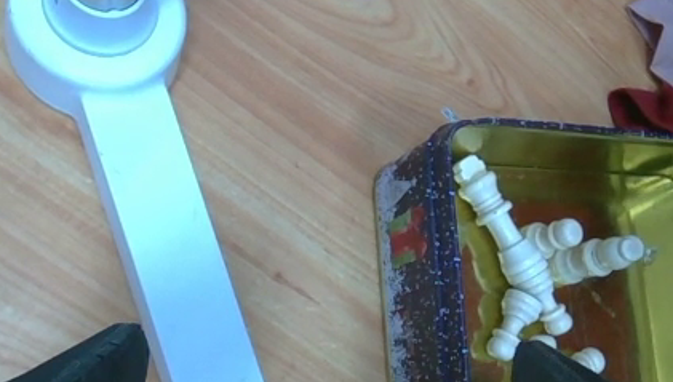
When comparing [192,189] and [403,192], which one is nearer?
[192,189]

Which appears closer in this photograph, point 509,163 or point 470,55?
point 509,163

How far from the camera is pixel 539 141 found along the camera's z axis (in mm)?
271

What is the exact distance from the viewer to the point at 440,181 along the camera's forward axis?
235mm

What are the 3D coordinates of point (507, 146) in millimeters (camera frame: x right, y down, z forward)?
(67, -17, 275)

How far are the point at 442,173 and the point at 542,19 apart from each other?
0.147 metres

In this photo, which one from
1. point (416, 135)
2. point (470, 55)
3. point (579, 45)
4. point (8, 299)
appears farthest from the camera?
point (579, 45)

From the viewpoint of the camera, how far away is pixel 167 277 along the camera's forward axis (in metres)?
0.222

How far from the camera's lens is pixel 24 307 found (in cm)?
22.2

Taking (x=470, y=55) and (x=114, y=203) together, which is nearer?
(x=114, y=203)

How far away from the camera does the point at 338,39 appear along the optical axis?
29.7 cm

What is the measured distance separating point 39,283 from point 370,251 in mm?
123

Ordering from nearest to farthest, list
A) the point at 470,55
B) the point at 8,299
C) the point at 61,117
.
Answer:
the point at 8,299, the point at 61,117, the point at 470,55

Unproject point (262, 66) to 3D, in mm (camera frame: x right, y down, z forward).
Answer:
(-29, -49, 280)

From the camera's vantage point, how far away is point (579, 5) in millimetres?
355

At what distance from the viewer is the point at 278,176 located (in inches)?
10.60

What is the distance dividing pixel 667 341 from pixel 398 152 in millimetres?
156

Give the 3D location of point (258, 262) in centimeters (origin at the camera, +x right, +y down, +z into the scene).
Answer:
(-2.9, 2.7, 25.6)

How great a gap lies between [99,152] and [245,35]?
0.084 meters

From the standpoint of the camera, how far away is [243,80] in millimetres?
275

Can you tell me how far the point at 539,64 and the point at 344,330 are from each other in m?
0.164

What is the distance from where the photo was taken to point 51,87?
0.230 meters

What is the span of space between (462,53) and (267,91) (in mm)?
97
